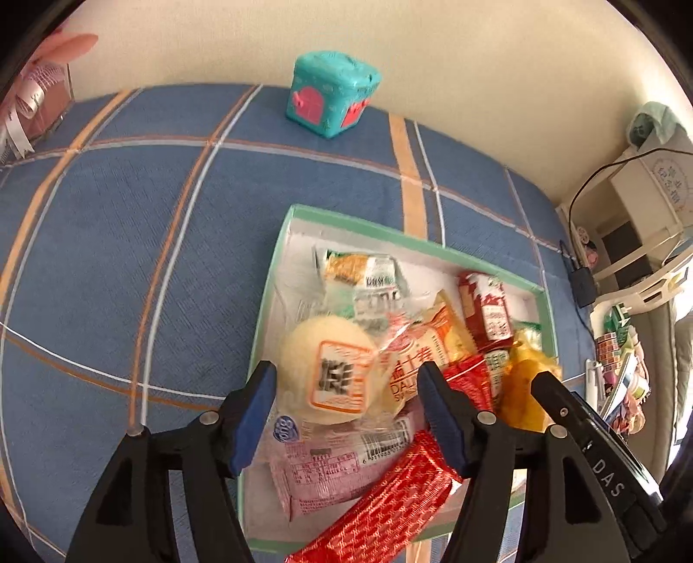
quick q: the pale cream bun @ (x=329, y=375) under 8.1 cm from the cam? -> No.
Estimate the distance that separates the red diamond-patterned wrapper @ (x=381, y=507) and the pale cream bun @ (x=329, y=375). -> The distance separating the red diamond-patterned wrapper @ (x=381, y=507) and the pale cream bun @ (x=329, y=375) is roughly 8.6 cm.
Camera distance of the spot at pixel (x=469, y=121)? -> The range from the camera to the spot at pixel (x=469, y=121) is 34.1 cm.
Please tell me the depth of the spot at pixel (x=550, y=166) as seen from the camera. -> In this image, the depth of the spot at pixel (x=550, y=166) is roughly 38.7 cm.
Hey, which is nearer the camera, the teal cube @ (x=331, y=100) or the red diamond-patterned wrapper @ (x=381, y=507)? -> Looking at the teal cube @ (x=331, y=100) and the red diamond-patterned wrapper @ (x=381, y=507), what sits nearer the lens is the red diamond-patterned wrapper.
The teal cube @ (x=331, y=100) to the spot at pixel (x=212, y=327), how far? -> The 3D distance between the teal cube @ (x=331, y=100) and the spot at pixel (x=212, y=327) comes to 23.2 cm.
